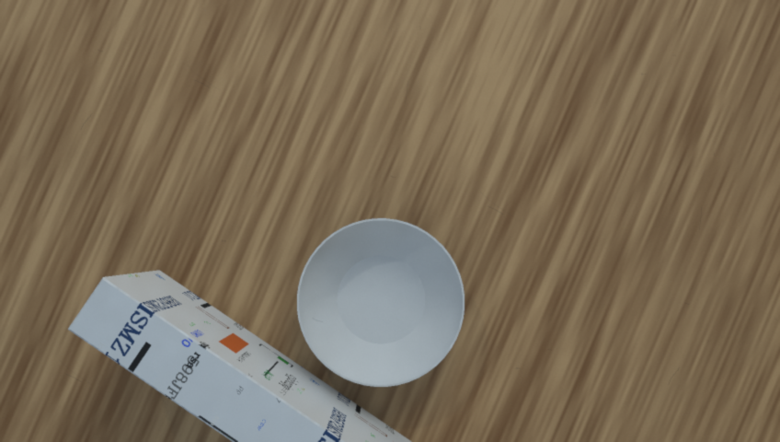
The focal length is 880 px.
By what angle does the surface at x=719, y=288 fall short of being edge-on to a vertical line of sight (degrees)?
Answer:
90 degrees
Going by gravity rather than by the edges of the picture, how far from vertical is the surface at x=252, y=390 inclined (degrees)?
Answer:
90 degrees
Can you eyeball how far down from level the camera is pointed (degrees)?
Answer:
89 degrees
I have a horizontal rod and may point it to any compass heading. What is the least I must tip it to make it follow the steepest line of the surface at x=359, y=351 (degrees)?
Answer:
41 degrees
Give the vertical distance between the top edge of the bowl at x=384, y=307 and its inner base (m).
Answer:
0.022 meters
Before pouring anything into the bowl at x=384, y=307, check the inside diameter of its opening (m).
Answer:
0.088 meters
